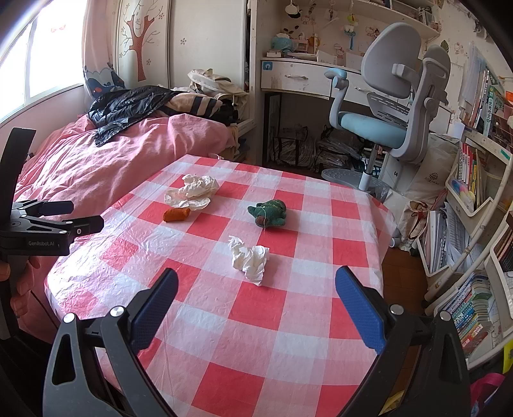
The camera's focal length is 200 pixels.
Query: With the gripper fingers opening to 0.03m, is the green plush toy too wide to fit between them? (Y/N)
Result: Y
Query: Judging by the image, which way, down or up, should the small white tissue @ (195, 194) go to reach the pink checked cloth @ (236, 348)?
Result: down
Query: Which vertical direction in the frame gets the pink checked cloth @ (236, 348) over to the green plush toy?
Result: up
